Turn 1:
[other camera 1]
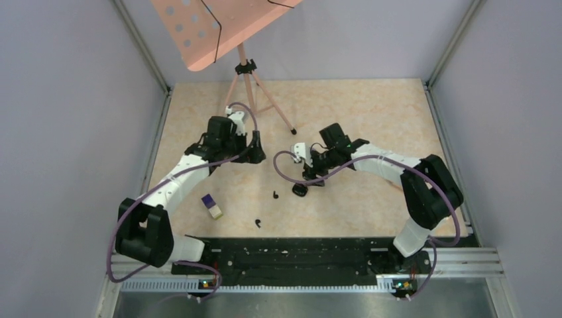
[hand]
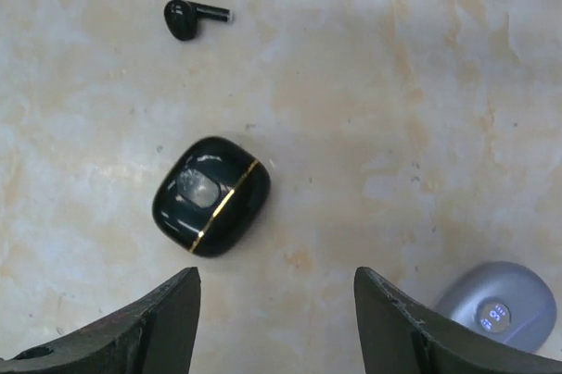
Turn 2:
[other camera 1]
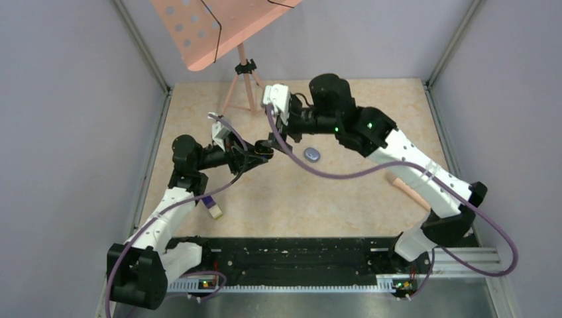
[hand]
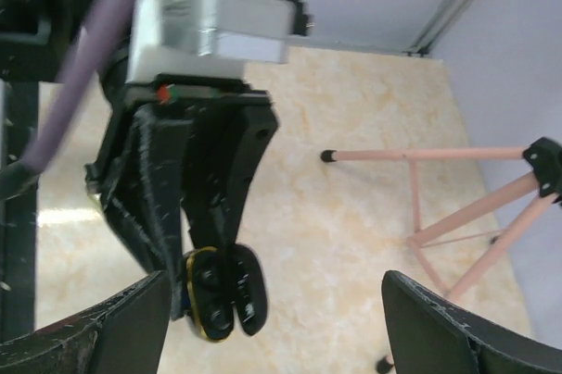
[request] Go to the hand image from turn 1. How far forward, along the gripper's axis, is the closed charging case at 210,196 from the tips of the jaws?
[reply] Looks like 4.5 cm.
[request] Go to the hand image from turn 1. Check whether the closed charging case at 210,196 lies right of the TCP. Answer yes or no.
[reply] no
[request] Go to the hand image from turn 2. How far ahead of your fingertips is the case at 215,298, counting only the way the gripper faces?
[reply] 3.1 cm ahead.
